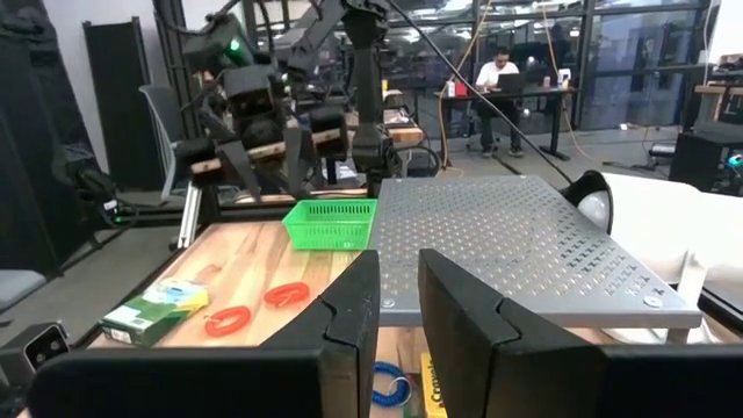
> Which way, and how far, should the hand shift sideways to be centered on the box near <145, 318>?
left by 0.274 metres
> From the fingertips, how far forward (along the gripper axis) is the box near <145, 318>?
~0.268 metres
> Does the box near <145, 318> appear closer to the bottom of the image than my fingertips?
yes
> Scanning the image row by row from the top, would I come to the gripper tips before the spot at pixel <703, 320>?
yes
